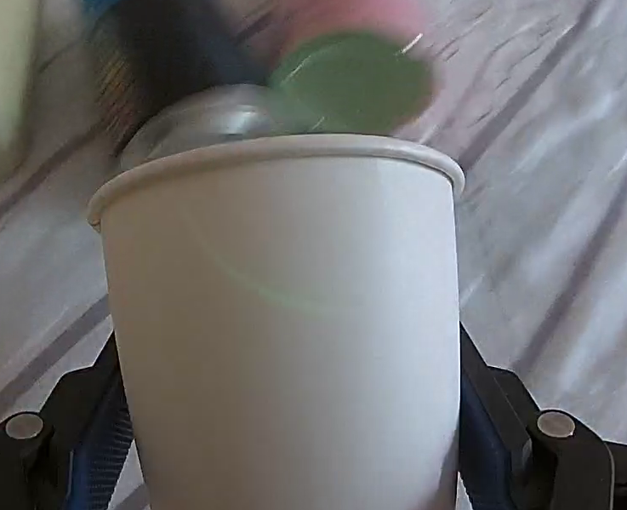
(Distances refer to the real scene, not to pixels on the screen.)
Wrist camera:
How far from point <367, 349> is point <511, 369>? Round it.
13cm
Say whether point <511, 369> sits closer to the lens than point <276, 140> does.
no
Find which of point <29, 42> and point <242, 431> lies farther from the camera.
point <29, 42>
